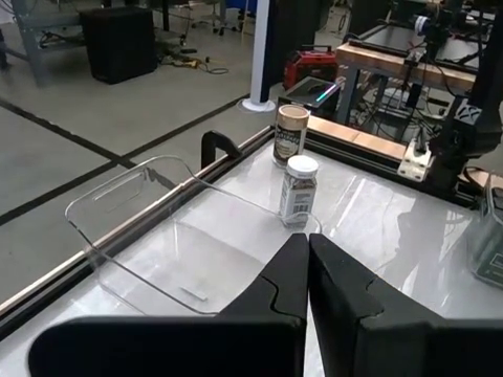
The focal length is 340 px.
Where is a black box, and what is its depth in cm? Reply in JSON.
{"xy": [119, 36], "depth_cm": 312.6}
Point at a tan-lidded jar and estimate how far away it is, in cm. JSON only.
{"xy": [291, 114], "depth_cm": 63.6}
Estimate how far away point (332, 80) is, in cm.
337.2
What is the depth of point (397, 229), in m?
0.572
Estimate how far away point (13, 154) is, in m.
2.151
